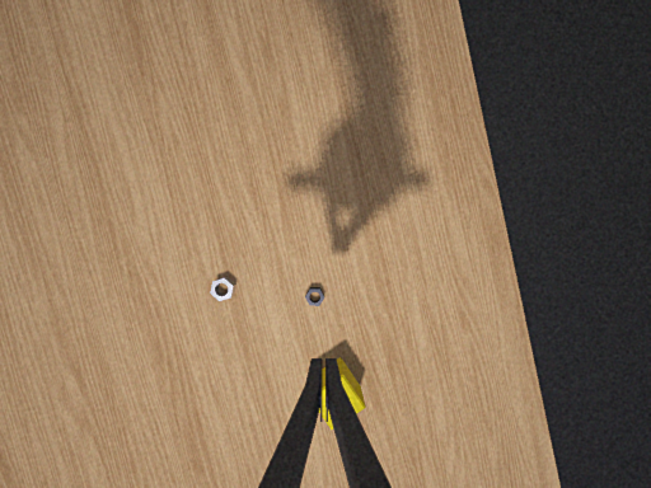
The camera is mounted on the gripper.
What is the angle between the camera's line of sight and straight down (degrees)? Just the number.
3
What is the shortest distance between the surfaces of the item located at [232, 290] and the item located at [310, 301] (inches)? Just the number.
3
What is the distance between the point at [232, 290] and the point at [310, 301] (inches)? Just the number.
3
